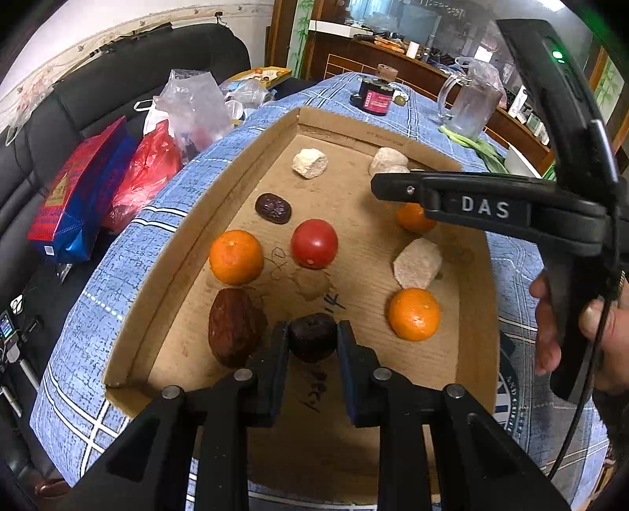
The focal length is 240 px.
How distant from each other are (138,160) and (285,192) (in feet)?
1.52

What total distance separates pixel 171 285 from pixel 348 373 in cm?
10.6

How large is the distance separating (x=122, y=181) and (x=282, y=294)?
0.55m

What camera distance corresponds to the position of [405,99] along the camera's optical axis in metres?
0.42

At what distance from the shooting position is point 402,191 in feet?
0.44

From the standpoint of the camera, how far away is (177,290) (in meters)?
0.13

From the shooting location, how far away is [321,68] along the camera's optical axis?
89.5cm

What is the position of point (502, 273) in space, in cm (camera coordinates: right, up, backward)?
(20.2, -0.9, -20.0)

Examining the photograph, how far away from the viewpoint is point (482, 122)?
325mm

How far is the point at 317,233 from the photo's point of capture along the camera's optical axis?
0.14 meters

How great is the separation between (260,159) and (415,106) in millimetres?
437

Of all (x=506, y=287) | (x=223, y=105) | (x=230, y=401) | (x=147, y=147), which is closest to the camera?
(x=230, y=401)

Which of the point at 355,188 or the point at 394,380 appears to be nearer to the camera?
the point at 394,380

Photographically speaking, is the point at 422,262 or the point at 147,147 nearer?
the point at 422,262

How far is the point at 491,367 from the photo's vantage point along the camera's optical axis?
112 mm

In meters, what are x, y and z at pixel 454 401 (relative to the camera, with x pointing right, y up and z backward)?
(0.045, -0.043, -0.058)

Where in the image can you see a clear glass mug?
(470, 104)

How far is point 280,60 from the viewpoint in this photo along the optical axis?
1.02 metres

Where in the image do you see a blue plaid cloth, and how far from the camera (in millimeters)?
(130, 243), 140 millimeters
